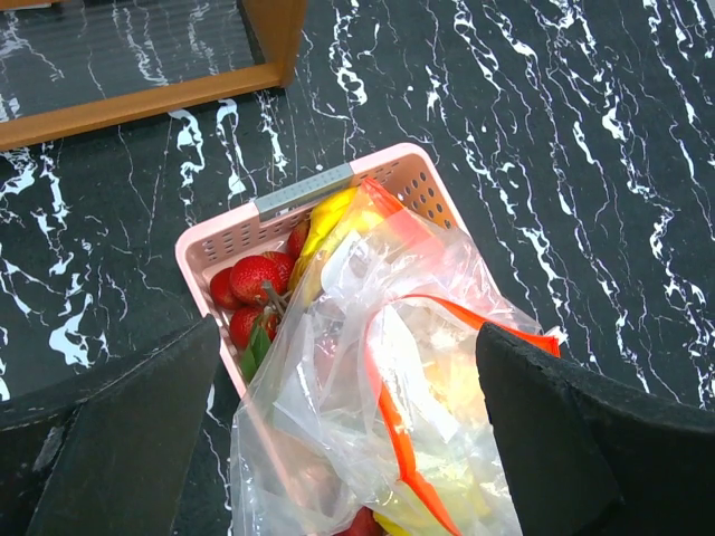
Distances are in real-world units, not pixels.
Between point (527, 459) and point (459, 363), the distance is 7.6 in.
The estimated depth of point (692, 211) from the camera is 20.4 in.
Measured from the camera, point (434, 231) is 11.9 in away.
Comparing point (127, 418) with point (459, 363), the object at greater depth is point (459, 363).
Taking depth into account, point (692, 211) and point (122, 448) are 25.1 in apart.
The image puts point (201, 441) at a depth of 14.0 in.
